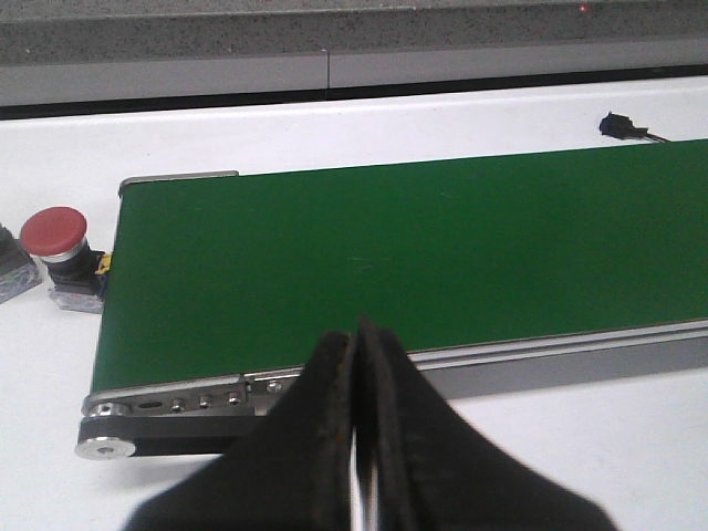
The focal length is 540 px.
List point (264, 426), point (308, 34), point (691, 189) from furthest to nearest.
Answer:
1. point (308, 34)
2. point (691, 189)
3. point (264, 426)

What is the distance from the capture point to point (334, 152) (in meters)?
0.499

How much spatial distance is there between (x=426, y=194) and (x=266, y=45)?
22.4 centimetres

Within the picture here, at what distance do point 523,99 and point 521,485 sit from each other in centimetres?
54.9

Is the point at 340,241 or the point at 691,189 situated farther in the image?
the point at 691,189

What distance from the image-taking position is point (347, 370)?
0.098 metres

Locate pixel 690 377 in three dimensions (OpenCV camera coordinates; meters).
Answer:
(0.227, 0.092, 0.370)

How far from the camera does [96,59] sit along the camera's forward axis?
0.477 meters

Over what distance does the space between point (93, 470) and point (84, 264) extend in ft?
0.413

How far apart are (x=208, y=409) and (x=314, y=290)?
0.087 metres

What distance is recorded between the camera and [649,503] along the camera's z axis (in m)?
0.318

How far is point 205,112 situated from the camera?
0.527 meters

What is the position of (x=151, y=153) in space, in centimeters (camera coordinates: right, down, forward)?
(-18.2, -7.9, 48.8)

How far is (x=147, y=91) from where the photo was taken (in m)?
0.515

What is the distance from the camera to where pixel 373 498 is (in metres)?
0.091

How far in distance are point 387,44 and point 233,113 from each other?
0.161m

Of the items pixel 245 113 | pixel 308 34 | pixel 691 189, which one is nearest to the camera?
pixel 691 189

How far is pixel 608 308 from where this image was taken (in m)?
0.320

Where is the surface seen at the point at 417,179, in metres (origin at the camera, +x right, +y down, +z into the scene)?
(0.044, -0.043, 0.383)

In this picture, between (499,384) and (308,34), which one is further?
(308,34)

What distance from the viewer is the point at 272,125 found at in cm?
51.9

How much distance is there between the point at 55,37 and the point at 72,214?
0.200 meters

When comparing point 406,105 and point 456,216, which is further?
point 406,105
